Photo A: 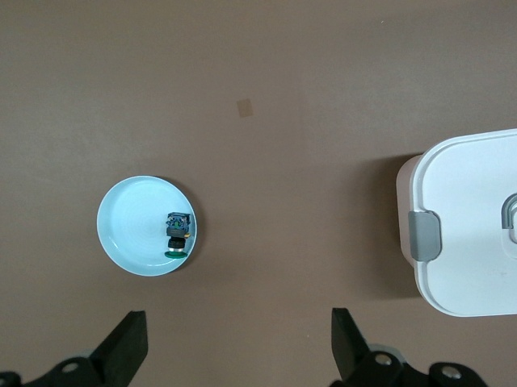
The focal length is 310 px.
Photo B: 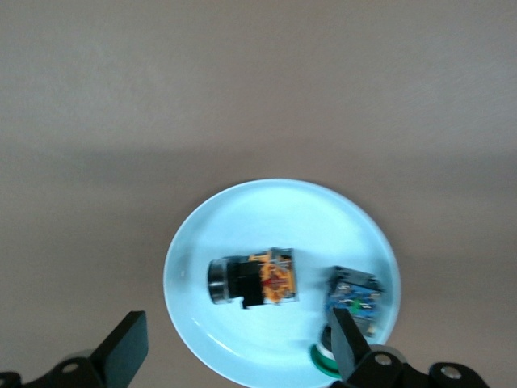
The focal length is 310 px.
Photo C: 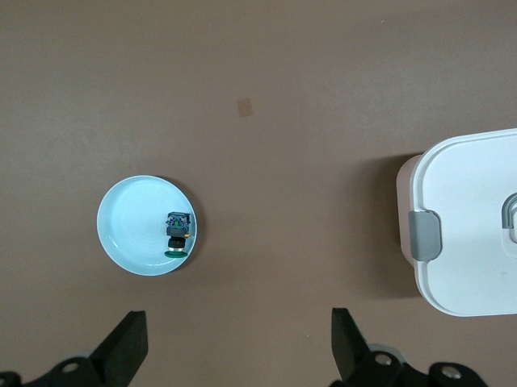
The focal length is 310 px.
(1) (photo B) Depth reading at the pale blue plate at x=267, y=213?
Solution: 0.249 m
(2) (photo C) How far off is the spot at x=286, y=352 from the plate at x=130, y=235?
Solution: 0.368 m
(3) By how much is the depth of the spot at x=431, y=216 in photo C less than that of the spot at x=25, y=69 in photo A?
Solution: 0.169 m
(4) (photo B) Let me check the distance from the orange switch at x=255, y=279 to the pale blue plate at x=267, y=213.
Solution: 0.051 m
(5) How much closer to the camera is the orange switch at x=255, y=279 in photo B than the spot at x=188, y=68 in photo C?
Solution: 0.303 m
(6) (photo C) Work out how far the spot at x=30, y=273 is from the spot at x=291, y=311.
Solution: 0.515 m
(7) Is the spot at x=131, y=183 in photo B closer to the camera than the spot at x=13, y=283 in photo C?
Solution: yes
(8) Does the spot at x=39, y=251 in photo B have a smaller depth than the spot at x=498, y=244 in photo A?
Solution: yes
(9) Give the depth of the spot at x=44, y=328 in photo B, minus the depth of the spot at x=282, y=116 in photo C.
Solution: -0.231 m
